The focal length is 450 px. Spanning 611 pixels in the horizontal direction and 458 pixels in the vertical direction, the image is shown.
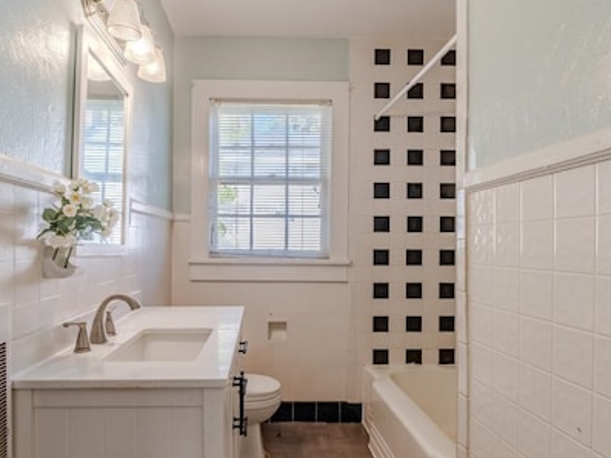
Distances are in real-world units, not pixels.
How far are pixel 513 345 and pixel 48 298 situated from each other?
4.15ft

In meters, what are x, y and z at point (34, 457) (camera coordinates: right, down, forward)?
(-0.62, 0.53, 0.95)

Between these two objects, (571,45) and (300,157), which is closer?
(571,45)

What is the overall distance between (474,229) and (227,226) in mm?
1811

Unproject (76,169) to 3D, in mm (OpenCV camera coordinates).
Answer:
(-739, -190, 1377)

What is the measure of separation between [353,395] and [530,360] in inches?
76.4

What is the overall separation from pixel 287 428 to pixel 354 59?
7.91ft

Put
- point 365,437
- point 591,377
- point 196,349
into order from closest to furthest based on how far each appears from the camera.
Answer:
point 591,377 < point 196,349 < point 365,437

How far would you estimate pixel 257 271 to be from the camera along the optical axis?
2.87 m

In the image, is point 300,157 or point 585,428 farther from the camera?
point 300,157

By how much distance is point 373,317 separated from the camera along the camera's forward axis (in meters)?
2.94

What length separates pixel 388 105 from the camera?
9.19 feet

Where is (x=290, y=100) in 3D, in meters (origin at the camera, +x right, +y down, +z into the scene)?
(-0.11, -0.83, 2.96)

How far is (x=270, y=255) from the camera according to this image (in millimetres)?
2915

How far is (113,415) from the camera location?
38.3 inches

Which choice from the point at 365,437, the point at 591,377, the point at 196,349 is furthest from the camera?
the point at 365,437

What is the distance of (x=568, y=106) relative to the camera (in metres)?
1.03

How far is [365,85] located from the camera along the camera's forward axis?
9.89ft

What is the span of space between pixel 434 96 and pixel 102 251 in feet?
7.69

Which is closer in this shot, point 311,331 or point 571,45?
point 571,45

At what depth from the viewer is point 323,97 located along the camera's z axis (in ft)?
9.69

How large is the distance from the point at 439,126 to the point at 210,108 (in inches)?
59.2

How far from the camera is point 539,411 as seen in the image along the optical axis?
1097 mm
